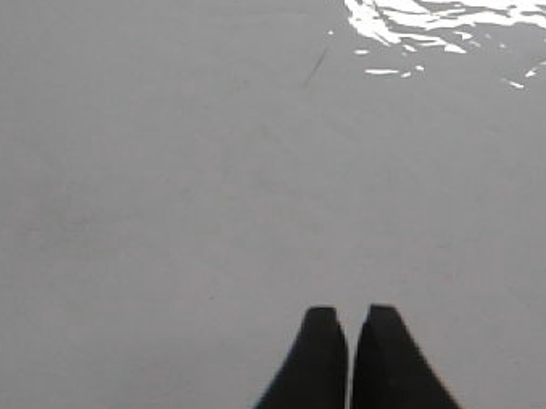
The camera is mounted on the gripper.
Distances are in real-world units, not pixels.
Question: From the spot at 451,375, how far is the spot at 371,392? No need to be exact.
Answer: 0.18 meters

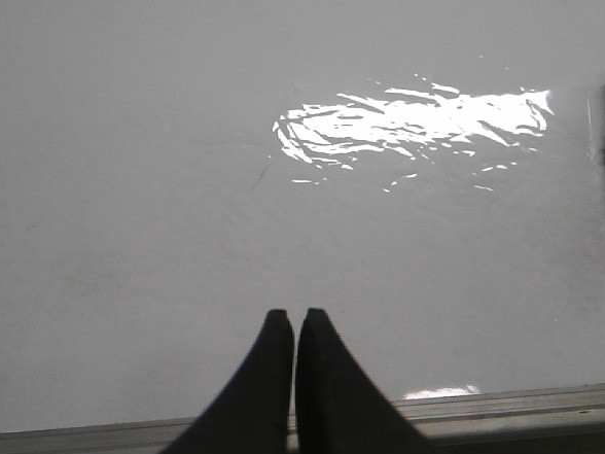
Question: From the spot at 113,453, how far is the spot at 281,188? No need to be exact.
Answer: 0.16 meters

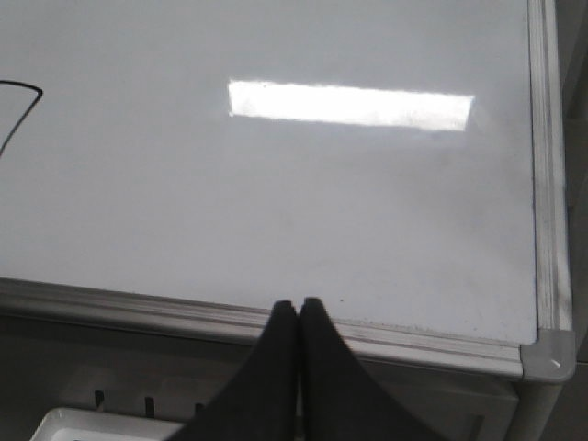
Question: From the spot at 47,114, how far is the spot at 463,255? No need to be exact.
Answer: 0.29 meters

